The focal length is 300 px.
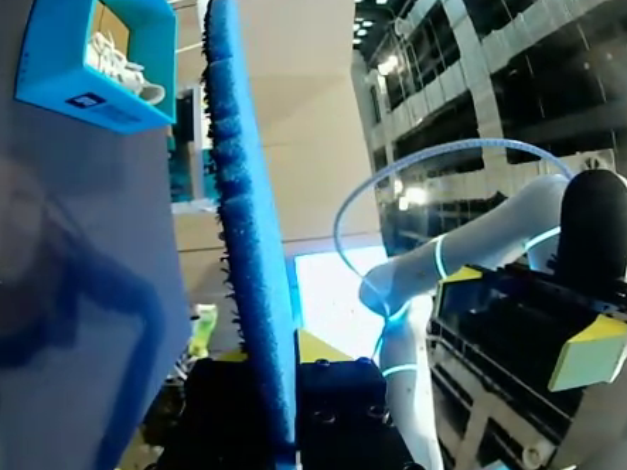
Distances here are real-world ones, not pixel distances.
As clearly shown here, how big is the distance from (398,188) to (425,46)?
333.0 centimetres

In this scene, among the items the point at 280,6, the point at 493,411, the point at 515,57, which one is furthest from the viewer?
the point at 493,411

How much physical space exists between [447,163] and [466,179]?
0.564 metres

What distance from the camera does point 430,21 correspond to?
4285mm

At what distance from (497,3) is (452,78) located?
1.733 meters

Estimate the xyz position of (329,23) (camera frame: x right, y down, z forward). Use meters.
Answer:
(0.170, -1.782, 2.080)

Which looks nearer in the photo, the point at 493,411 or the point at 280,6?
the point at 280,6

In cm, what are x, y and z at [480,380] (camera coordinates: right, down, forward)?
(328.6, 284.8, 468.2)

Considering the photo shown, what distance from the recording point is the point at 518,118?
3373 mm

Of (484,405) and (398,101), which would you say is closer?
(484,405)

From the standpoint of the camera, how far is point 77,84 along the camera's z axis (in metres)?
0.265

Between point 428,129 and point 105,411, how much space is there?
6.181 metres

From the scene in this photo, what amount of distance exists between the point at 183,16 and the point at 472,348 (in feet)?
21.592

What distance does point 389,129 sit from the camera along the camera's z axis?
6.557 meters

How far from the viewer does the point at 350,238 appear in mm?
2398

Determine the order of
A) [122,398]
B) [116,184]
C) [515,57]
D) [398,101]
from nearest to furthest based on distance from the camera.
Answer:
[122,398], [116,184], [515,57], [398,101]

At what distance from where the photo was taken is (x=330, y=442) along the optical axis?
0.217ft

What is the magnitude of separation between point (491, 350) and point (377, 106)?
227.19 inches

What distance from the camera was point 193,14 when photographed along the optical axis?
5.590 ft

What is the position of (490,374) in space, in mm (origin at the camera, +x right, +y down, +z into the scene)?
(3356, 2647, 4474)

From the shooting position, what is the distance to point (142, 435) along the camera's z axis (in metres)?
1.485

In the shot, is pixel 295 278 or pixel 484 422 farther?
pixel 484 422

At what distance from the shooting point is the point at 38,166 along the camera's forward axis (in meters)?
0.294
